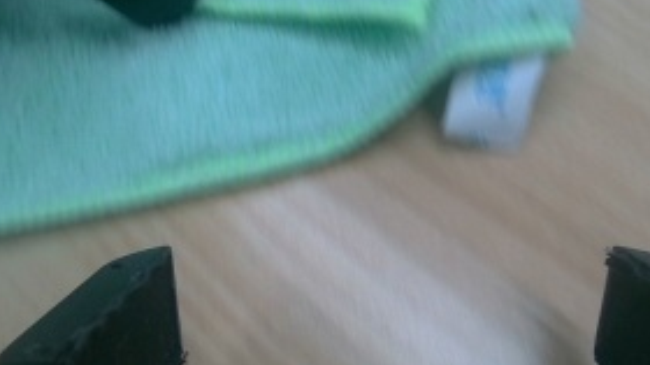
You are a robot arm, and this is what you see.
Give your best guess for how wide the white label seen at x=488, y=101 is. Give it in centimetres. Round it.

2 cm

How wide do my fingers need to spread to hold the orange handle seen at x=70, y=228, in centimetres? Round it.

not in frame

